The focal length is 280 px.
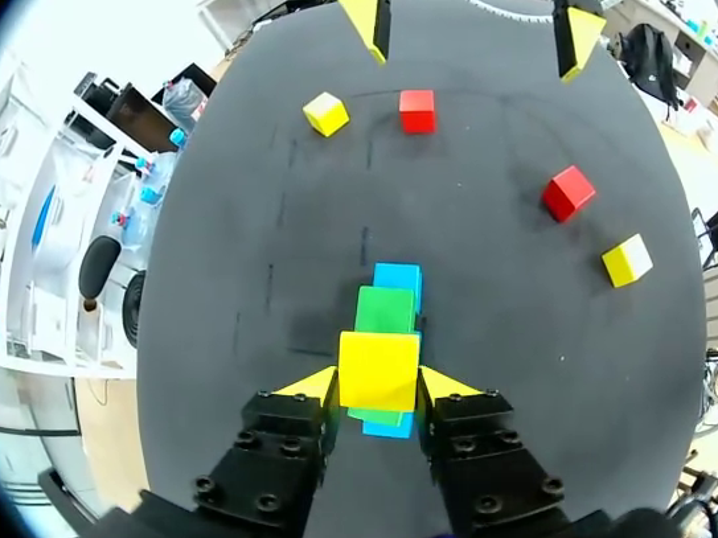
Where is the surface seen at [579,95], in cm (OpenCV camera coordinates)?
(25.8, -20.7, 20.2)

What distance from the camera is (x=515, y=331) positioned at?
0.579 feet

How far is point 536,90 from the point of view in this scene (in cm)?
21.8

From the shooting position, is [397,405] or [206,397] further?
[206,397]

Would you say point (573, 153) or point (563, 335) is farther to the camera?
point (573, 153)

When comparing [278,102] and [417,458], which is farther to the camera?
[278,102]

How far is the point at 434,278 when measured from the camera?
0.202 metres

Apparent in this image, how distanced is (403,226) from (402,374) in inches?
5.59

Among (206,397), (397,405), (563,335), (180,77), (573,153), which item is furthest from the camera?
(180,77)

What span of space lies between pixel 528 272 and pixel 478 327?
0.058 metres

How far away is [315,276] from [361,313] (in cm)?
8.9

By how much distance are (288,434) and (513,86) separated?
1.157 feet

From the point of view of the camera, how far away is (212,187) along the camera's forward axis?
29.2 cm

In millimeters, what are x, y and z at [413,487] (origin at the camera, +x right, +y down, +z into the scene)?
(39, 170, 164)

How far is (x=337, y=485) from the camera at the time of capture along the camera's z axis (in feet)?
0.585

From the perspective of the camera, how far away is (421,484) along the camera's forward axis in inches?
6.43

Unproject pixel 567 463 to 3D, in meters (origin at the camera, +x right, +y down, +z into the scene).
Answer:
(0.164, 0.159, 0.133)

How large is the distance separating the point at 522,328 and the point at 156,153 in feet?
5.006

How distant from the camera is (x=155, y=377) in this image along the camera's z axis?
25.2 centimetres

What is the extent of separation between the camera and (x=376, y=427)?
0.518 ft

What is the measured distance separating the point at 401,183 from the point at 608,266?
7.65 inches

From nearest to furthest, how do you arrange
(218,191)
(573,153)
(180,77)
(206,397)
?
(573,153) < (206,397) < (218,191) < (180,77)

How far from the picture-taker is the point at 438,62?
0.258 m
